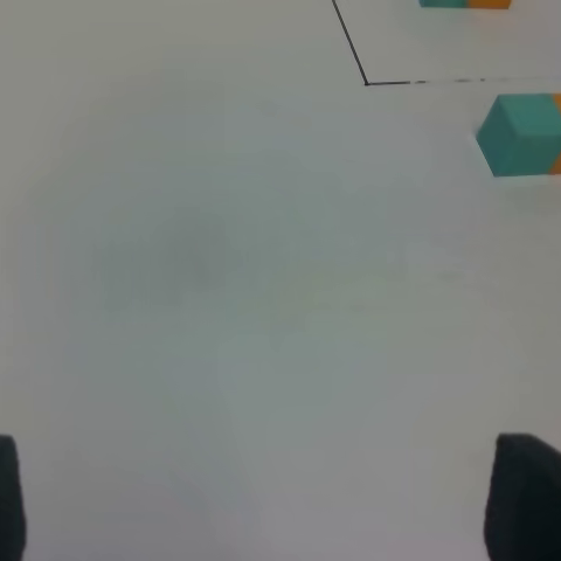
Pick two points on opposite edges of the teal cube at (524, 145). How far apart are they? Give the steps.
Actual size ≈ 5.4 cm
Edge pixels: (524, 95), (524, 174)
Apparent size = 174 - 95 = 79 px
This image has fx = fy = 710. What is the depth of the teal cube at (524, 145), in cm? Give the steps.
Depth = focal length * actual size / apparent size = 710 * 5.4 / 79 = 48.5 cm
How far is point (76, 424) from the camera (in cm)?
35.7
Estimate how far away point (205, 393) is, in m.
0.375
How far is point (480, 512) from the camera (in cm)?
10.7
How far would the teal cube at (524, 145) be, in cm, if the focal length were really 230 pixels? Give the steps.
Depth = focal length * actual size / apparent size = 230 * 5.4 / 79 = 15.7 cm
